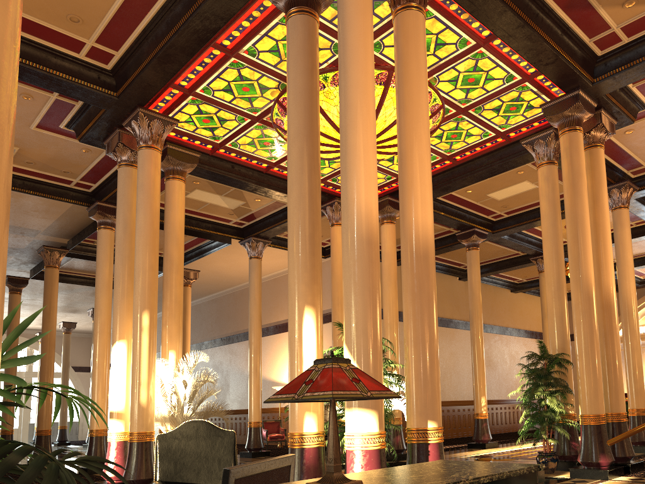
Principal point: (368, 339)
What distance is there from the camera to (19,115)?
30.0 ft

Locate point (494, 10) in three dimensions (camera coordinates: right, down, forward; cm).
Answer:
(152, -402, 669)

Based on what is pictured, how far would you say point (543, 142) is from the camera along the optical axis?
9.76 m

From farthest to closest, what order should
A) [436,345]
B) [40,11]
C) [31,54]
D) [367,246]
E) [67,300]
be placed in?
[67,300] > [31,54] > [40,11] > [436,345] > [367,246]

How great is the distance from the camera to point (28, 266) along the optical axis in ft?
60.4

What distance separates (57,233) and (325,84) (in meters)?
10.7

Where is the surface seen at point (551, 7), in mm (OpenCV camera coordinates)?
(2348, -4304, 7096)

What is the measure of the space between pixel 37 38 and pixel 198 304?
696 inches

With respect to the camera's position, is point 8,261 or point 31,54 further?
point 8,261

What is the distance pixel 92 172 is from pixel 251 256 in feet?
15.1

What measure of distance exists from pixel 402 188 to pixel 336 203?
6.98 metres

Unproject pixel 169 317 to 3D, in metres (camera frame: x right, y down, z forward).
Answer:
(-3.39, -0.37, 9.47)

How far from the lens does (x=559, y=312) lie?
9429mm

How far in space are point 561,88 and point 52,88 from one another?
756 centimetres

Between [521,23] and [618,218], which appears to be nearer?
[521,23]

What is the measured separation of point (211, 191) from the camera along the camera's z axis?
41.1ft

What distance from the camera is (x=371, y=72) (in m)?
5.21

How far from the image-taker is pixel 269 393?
20104 mm

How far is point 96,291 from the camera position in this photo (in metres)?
12.1

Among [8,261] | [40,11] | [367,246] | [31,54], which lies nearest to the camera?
[367,246]

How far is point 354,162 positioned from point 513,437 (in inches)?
605

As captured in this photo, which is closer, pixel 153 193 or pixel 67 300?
pixel 153 193

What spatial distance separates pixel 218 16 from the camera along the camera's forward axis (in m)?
6.62
